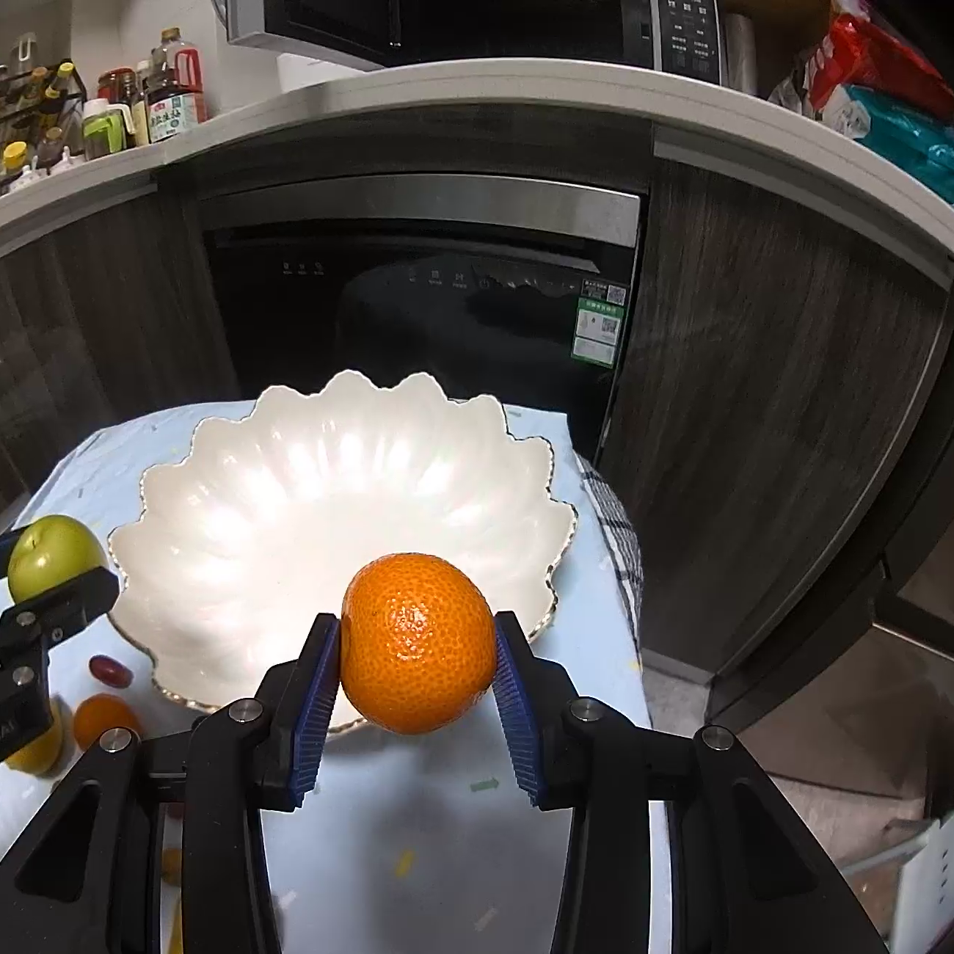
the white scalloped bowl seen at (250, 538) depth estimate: 32.1 cm
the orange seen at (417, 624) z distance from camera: 9.6 cm
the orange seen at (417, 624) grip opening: 3.6 cm
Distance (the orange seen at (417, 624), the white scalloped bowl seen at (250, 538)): 25.6 cm
